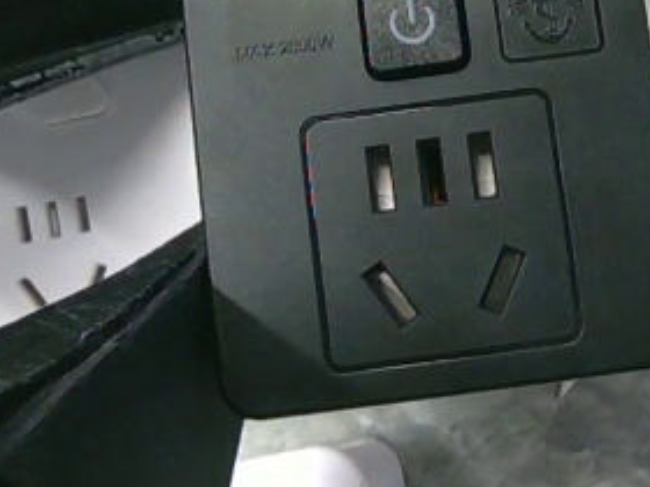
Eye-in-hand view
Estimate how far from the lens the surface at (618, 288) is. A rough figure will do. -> About 11 cm.
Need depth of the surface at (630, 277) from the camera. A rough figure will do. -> About 11 cm.
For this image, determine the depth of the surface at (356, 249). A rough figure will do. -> About 11 cm.
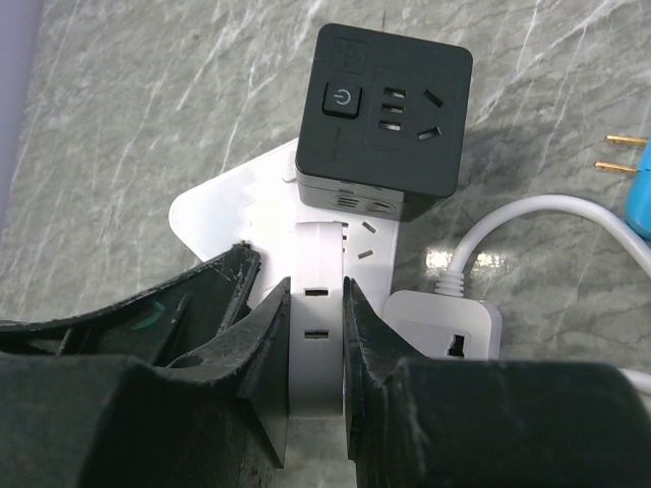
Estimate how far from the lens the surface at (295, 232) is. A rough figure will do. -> About 13 cm.
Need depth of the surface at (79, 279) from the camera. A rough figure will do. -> About 38 cm.
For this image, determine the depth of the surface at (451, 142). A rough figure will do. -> About 14 cm.
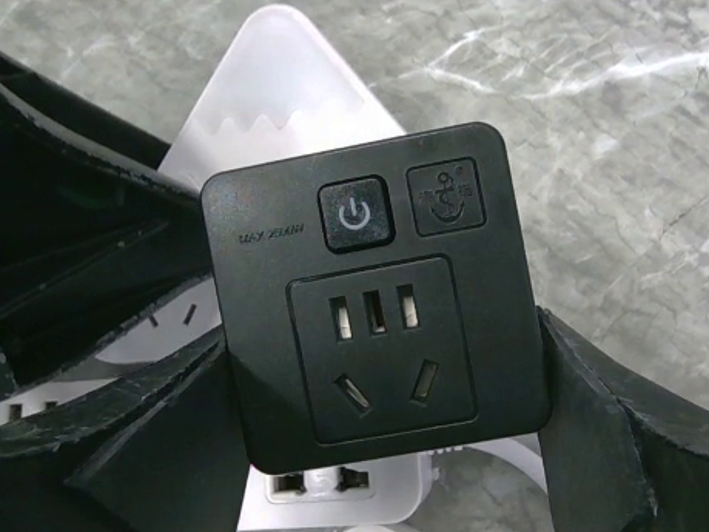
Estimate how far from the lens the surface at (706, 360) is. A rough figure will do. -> About 20 cm.
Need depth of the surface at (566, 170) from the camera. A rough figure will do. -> About 22 cm.
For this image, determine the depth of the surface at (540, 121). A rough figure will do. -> About 23 cm.
